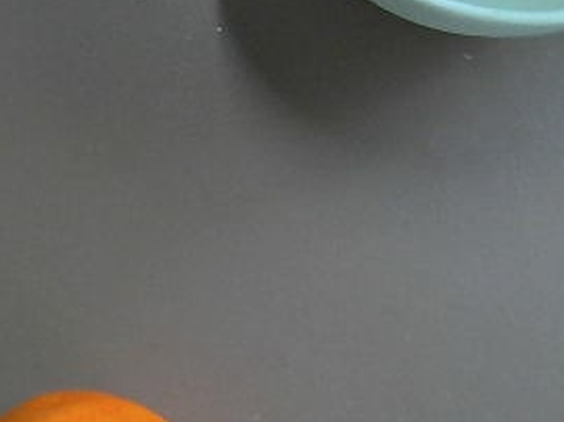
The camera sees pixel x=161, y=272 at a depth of 11.1 inches.
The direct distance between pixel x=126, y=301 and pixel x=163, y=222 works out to 1.0 inches.
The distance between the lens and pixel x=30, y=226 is 11.1 inches.
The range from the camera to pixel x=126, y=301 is 11.0 inches.
